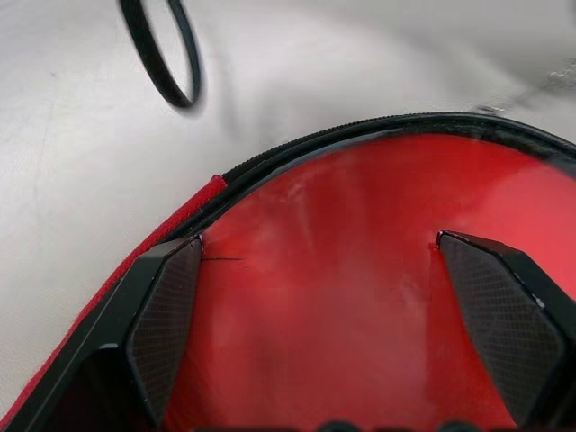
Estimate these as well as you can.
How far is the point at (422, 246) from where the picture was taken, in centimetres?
~10.7 centimetres

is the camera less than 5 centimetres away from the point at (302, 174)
Nope

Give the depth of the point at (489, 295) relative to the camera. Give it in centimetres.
~7.7 centimetres

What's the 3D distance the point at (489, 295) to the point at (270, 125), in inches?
~3.9 inches

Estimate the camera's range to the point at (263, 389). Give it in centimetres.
~8.7 centimetres

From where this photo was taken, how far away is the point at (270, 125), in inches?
~5.6 inches

